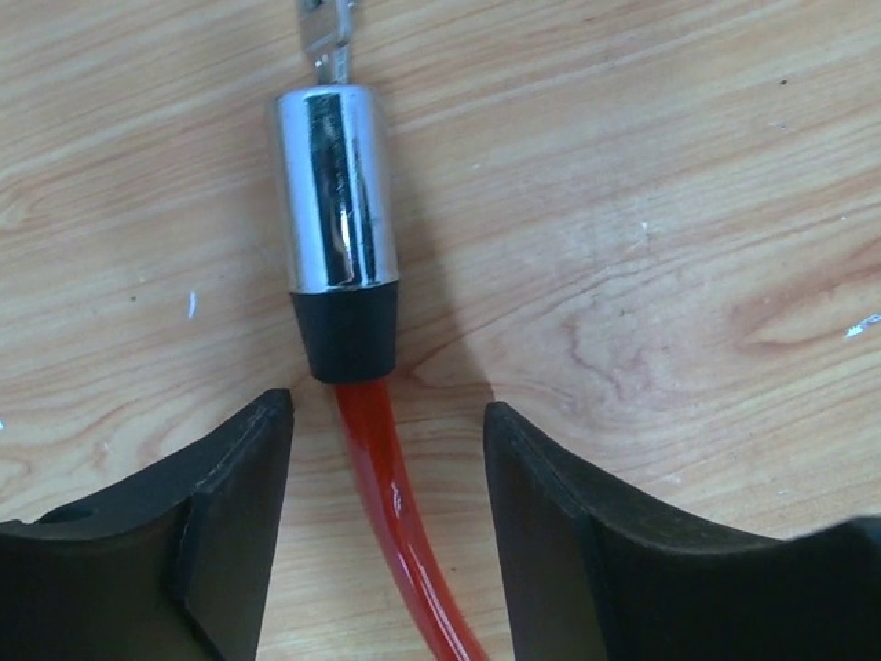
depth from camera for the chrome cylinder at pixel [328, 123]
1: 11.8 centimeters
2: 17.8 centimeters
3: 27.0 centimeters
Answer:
1
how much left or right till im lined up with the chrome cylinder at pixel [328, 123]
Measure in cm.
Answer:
Left: 1.2 centimeters.
